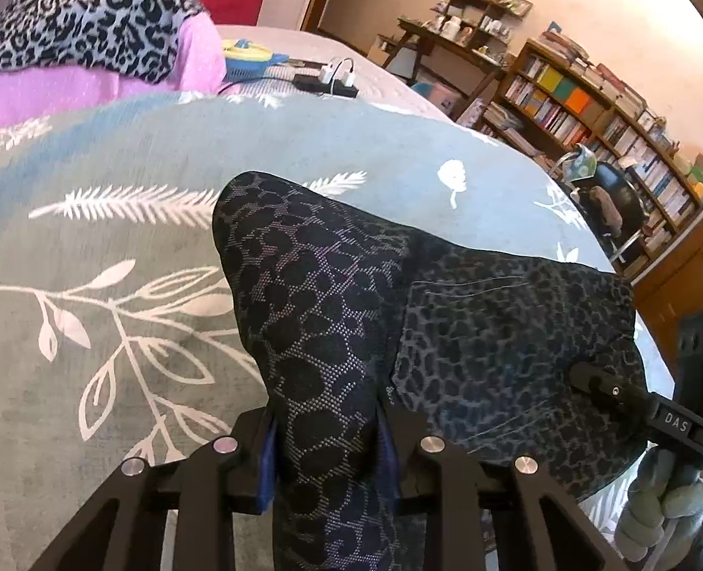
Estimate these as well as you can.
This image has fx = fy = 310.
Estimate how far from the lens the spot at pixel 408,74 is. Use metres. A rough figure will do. The spot at pixel 408,74 sits about 2.70 m away.
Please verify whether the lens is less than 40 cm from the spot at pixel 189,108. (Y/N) Y
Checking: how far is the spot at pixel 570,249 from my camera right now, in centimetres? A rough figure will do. The depth is 44 cm.
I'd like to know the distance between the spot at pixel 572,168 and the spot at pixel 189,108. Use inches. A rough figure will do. Around 66 in.
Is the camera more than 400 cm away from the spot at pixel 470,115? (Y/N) N
